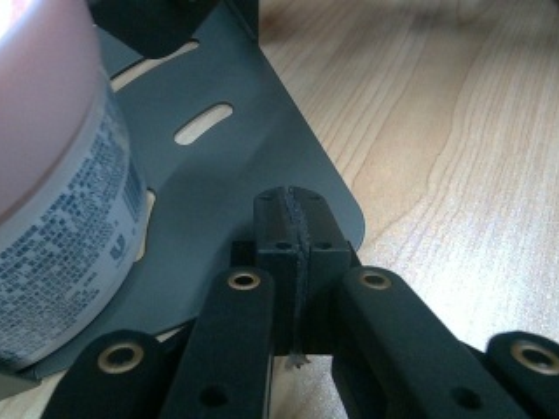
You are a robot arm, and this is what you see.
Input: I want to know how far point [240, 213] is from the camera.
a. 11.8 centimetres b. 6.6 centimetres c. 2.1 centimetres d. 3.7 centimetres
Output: a.
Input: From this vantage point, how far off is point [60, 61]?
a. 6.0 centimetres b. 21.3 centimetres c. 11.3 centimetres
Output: a.
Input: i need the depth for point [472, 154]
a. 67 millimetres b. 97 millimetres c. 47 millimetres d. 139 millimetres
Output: d.
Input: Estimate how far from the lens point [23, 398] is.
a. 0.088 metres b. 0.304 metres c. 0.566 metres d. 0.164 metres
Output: a.
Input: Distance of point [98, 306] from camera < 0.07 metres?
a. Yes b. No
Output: b.
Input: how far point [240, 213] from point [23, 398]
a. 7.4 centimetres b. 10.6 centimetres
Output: a.
